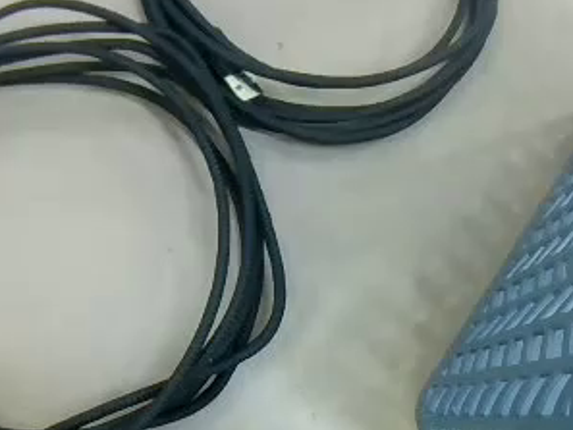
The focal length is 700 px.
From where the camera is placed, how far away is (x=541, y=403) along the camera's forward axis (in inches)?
6.23

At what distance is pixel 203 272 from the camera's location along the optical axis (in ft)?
0.842

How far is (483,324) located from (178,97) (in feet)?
0.467

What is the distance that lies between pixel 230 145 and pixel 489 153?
0.117 metres

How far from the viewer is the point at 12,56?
0.249 m

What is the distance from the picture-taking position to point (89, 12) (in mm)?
259

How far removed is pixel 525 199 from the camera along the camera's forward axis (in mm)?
294

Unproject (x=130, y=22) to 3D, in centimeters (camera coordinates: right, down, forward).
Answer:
(-6.0, -7.6, 26.0)

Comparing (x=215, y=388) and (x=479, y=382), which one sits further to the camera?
(x=215, y=388)

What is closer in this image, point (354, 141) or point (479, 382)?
point (479, 382)

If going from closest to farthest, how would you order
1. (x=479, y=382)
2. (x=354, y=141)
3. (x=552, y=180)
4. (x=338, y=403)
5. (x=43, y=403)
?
(x=479, y=382) → (x=43, y=403) → (x=338, y=403) → (x=354, y=141) → (x=552, y=180)

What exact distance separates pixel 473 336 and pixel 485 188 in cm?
7.1

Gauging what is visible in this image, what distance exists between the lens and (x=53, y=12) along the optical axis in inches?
10.81

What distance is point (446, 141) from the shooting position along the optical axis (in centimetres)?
29.3

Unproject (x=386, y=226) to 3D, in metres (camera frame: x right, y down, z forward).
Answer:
(0.040, 0.004, 0.276)

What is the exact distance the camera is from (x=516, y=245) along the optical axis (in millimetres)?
286

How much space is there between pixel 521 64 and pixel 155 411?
0.227 m
